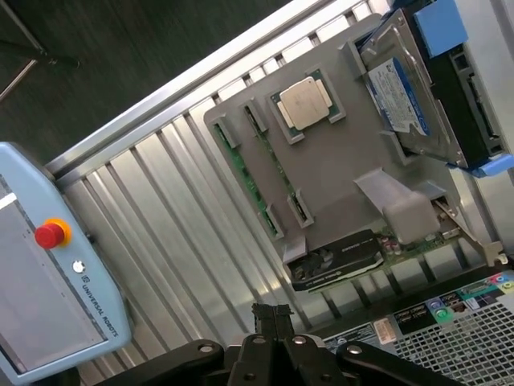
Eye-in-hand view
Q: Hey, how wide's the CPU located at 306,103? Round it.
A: about 0.04m
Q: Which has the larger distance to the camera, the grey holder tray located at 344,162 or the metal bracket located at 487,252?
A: the grey holder tray
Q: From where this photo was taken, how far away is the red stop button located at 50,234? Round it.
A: about 0.36m
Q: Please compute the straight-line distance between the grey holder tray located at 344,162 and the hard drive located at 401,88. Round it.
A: about 0.12m
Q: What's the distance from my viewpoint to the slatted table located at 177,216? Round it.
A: about 0.39m
